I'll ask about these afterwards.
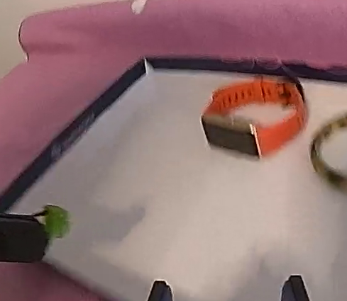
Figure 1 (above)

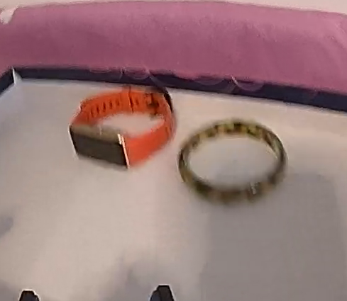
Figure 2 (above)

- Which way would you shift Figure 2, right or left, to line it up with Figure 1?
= right
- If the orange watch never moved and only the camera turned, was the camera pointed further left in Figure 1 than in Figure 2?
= yes
